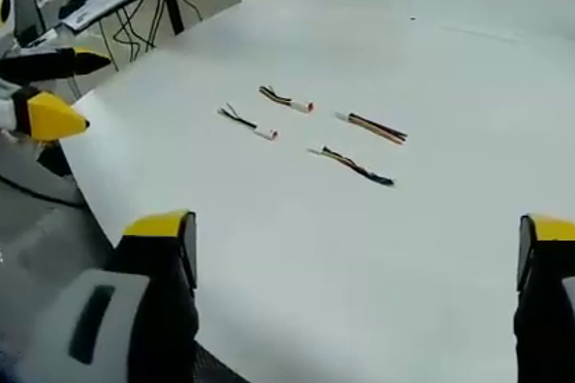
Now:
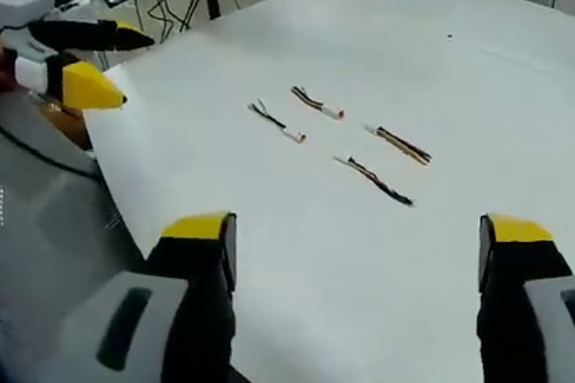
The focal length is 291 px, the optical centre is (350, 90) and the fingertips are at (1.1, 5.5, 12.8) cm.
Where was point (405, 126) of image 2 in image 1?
[376, 110]
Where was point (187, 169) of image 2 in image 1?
[163, 181]
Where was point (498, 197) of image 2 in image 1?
[480, 167]
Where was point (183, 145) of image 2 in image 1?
[157, 159]
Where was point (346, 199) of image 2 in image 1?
[324, 188]
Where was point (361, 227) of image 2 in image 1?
[343, 214]
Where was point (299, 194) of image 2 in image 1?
[276, 189]
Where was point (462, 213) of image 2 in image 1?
[447, 188]
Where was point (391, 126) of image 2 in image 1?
[361, 112]
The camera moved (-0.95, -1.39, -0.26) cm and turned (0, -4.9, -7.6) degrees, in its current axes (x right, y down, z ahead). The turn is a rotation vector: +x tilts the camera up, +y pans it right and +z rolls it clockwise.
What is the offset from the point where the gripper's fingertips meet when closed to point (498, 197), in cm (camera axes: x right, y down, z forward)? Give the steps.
Same point in image 1: (480, 167)
Lens distortion: too large to triangulate
Depth by eye ≈ 24.7 cm
Right of the camera ≈ 14.6 cm
Down from the camera ≈ 10.5 cm
From the fingertips = (right, down, depth) - fingertips = (14.6, 10.5, 24.7) - (1.1, 5.5, 12.8) = (13.5, 5.0, 11.9) cm
Between the fingers? no
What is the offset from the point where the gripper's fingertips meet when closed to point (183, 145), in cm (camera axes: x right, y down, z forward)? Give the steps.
Same point in image 1: (157, 159)
Lens distortion: noticeable, but triangulation still works here
Without the rotation = (157, 159) rotated by (0, 4.9, 7.6) degrees = (184, 132)
Parallax in y = 132 - 145 = -13 px
Pixels from centre = 132 - 90 = 42 px
Depth = (focal length · move down - pixels from centre · move ahead) / parallax = (291 · (-1.39) - 42 · (-0.26)) / (-13) = (-404.49 - (-10.92)) / (-13) = -393.57 / (-13) = 30.3 cm
Right of the camera ≈ -20.1 cm
Down from the camera ≈ 6.6 cm
From the fingertips = (right, down, depth) - fingertips = (-20.1, 6.6, 30.3) - (1.1, 5.5, 12.8) = (-21.2, 1.1, 17.5) cm
Between the fingers? no
